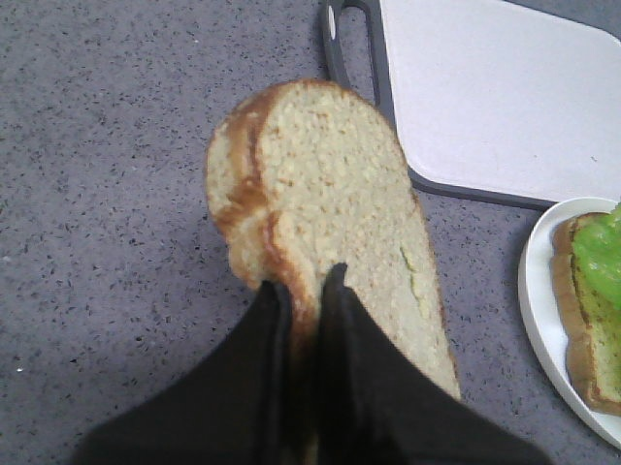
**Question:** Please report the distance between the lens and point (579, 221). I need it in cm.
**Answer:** 34.0 centimeters

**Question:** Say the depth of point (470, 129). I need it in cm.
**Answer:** 37.9 centimeters

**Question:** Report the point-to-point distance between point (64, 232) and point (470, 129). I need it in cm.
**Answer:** 29.5 centimeters

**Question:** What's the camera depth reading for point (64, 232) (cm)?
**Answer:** 24.6 centimeters

